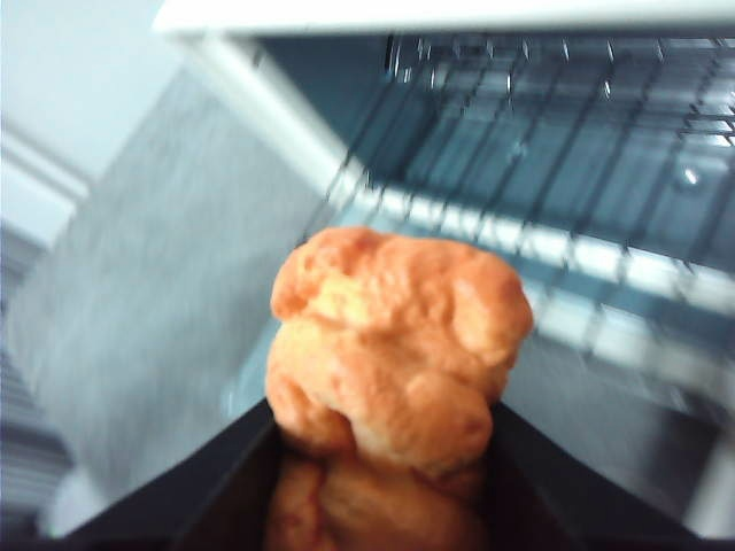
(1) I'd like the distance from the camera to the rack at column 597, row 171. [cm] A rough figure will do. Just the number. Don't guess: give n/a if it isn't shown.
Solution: 31
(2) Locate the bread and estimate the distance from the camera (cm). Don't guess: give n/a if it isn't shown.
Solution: column 397, row 357, 9cm
